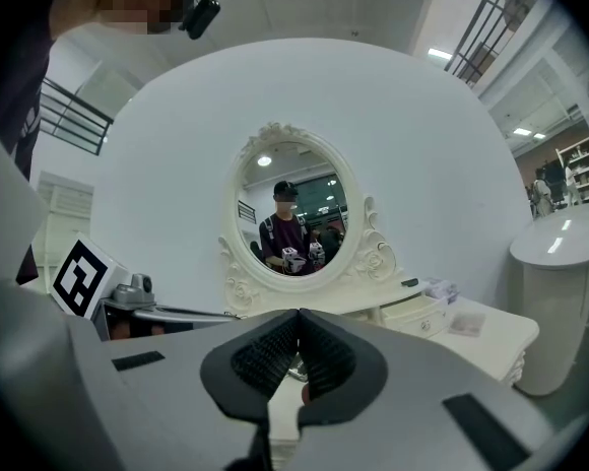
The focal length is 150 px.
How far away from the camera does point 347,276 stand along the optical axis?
0.521 m

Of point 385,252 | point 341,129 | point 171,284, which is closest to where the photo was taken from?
point 385,252

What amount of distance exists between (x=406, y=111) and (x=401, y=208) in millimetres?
552

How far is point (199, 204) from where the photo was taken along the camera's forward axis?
63.6 cm

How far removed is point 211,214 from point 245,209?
0.149m

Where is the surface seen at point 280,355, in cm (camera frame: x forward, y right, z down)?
(7.9, -0.9, 7.3)

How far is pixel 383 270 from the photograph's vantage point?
1.639ft

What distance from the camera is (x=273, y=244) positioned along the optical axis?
0.627 meters

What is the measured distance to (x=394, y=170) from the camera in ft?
1.786

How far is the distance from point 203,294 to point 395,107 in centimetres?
130.4

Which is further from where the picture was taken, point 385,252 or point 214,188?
point 214,188

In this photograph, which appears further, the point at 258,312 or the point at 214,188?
the point at 214,188

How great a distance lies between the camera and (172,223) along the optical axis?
2.160 ft

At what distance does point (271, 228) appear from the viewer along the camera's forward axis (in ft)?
2.088

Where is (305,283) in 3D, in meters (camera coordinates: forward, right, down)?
(0.528, 0.037, 0.171)

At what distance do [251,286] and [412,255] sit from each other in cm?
65.3

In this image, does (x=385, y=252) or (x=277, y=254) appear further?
(x=277, y=254)

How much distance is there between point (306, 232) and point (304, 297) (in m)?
0.251

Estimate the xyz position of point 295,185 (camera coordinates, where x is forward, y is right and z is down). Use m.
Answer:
(0.638, 0.002, -0.215)

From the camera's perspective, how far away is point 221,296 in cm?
59.5

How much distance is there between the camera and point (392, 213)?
543 millimetres

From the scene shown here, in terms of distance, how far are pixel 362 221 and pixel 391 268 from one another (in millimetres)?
202

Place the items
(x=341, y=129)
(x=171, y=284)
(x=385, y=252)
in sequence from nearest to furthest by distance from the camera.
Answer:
(x=385, y=252), (x=341, y=129), (x=171, y=284)
